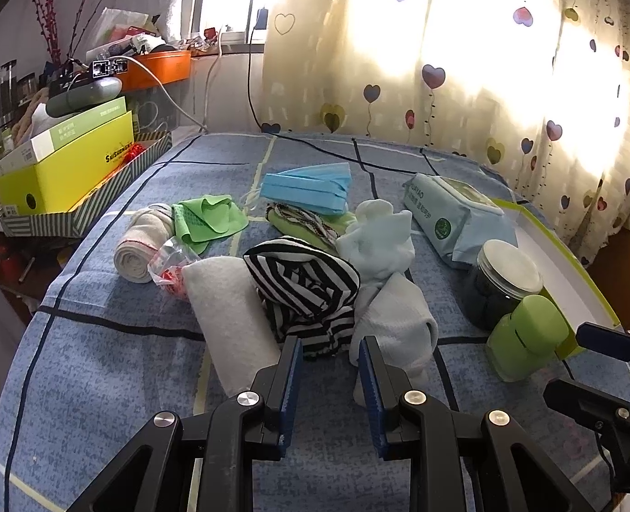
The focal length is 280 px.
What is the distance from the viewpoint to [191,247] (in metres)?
0.252

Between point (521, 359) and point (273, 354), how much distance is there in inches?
7.10

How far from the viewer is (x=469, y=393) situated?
168 mm

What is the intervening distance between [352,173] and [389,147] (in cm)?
22.7

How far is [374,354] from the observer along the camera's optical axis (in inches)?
3.95

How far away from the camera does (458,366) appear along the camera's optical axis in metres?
0.185

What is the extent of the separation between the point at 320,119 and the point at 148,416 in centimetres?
64.4

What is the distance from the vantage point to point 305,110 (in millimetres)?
577

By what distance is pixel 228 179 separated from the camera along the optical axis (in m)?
0.372

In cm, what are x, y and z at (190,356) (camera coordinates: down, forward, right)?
(6.8, 17.1, -8.7)

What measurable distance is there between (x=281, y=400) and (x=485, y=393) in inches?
7.05

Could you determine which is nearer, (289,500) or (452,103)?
(289,500)

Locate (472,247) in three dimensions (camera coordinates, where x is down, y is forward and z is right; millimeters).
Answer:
(-10, 251, 158)

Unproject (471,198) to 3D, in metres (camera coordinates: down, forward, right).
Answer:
(-0.066, 0.270, 0.171)

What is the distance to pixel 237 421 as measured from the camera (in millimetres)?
66

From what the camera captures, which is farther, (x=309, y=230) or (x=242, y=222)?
(x=242, y=222)

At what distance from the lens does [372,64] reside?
0.514 m

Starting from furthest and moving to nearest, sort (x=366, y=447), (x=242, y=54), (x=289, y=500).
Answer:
(x=242, y=54) → (x=366, y=447) → (x=289, y=500)

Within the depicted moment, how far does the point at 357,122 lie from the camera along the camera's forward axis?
60.3 centimetres

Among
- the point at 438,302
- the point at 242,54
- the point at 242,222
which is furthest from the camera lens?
the point at 242,54

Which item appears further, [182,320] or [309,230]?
[309,230]

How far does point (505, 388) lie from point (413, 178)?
27.9 cm
